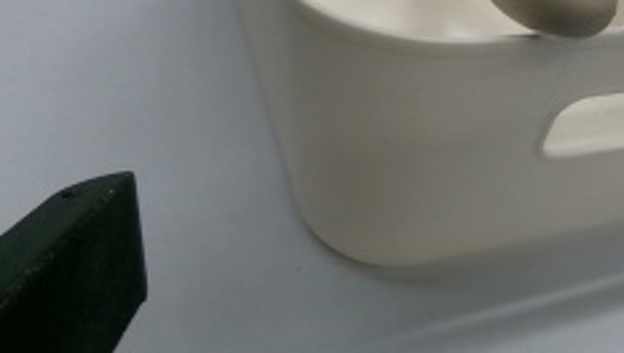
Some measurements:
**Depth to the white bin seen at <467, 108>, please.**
0.136 m

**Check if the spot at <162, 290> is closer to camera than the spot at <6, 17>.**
Yes

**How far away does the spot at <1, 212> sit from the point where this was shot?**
0.210 m

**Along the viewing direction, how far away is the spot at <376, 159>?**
0.151 m

